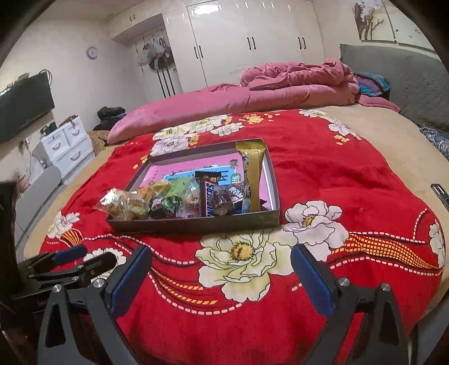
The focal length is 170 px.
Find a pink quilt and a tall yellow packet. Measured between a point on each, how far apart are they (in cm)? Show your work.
Pink quilt: pixel (272, 86), depth ≈ 65.7 cm
Tall yellow packet: pixel (251, 152), depth ≈ 21.3 cm
Gap across the image ≈ 49.1 cm
Depth gap = 65.7 - 21.3 = 44.4 cm
Straight-line distance = √(gap across the image² + depth gap²) = √(49.1² + 44.4²) = 66.2 cm
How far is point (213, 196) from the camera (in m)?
0.23
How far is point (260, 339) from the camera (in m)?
0.12
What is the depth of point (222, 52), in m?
1.89
